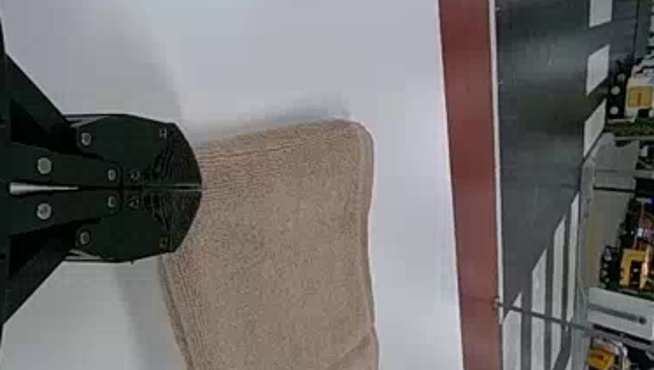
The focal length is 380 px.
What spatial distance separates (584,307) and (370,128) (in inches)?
317.26

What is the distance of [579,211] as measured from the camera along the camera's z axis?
19.172 feet

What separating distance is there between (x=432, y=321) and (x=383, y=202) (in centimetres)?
20.3

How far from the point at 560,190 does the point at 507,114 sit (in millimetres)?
2412

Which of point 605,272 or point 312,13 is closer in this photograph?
point 312,13

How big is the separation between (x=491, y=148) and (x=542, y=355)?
11.909ft

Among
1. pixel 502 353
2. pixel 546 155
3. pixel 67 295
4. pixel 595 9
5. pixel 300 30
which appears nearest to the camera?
pixel 67 295

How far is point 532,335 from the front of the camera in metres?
4.370

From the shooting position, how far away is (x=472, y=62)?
249.9cm

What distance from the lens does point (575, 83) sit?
507.2cm

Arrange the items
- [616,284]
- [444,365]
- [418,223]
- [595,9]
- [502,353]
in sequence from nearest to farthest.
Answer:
[418,223], [444,365], [502,353], [595,9], [616,284]

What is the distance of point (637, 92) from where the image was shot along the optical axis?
22.960ft

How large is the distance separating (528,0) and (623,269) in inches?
265.80

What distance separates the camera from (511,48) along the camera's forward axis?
3.038 meters

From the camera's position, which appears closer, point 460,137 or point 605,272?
point 460,137

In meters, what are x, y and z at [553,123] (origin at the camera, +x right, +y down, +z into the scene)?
(2.588, -0.704, 4.313)

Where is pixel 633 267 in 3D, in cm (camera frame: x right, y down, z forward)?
(619.6, 166.4, 755.8)

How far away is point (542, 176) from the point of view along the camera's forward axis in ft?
13.672

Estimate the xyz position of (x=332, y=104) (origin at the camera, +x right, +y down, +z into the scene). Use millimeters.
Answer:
(4, -69, 323)

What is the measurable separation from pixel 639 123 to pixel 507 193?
584.3 centimetres

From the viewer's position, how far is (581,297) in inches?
261.79

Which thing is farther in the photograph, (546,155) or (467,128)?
(546,155)

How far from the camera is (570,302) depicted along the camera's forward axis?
606.0 cm
